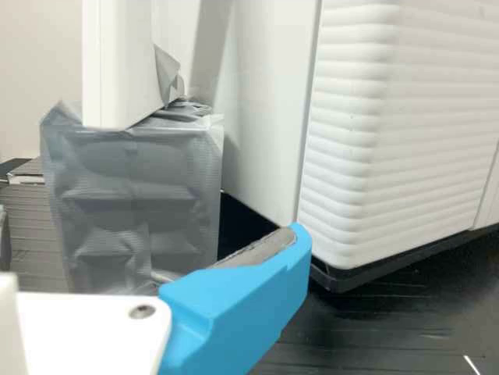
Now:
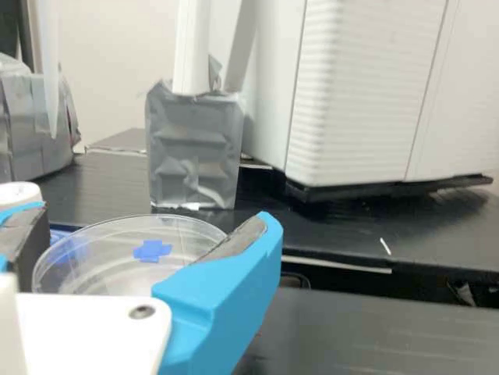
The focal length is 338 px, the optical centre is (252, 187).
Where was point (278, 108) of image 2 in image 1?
[278, 133]
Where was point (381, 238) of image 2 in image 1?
[466, 355]
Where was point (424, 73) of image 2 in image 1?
out of view
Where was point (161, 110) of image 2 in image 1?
[70, 154]
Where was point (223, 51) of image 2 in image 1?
[183, 37]
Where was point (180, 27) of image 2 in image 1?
[87, 0]
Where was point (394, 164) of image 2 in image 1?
[463, 211]
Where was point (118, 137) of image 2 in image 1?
hidden
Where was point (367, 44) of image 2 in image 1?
[445, 23]
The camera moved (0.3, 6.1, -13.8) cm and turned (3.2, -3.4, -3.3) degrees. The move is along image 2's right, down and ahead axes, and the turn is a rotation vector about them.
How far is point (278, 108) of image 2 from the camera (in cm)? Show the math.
In image 1: (278, 133)
Lens distortion: small
Without the rotation = (278, 133) rotated by (-3.2, 3.4, 3.3) degrees = (301, 154)
Disparity in y = 154 - 108 = 46 px
Pixels from centre = 154 - 187 = -33 px
Depth = (focal length * move down - pixels from centre * move ahead) / disparity = (338 * 6.1 - (-33) * (-13.8)) / 46 = (2061.8 - 455.4) / 46 = 1606.4 / 46 = 34.9 cm
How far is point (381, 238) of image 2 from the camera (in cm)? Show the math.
In image 1: (466, 355)
Lens distortion: small
Without the rotation = (466, 355) rotated by (-3.2, 3.4, 3.3) degrees = (491, 401)
Disparity in y = 401 - 238 = 163 px
Pixels from centre = 401 - 187 = 214 px
Depth = (focal length * move down - pixels from centre * move ahead) / disparity = (338 * 6.1 - 214 * (-13.8)) / 163 = (2061.8 - (-2953.2)) / 163 = 5015 / 163 = 30.8 cm
